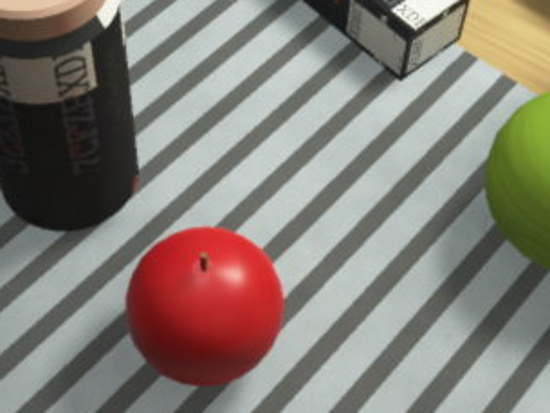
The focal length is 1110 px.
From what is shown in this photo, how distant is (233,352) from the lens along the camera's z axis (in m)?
0.420

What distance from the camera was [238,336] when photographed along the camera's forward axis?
0.418 m

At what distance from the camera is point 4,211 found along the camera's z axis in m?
0.499

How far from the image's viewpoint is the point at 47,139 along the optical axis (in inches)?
16.97

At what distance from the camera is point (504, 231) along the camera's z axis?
18.53 inches

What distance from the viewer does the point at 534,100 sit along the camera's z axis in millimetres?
467

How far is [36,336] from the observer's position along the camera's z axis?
466mm
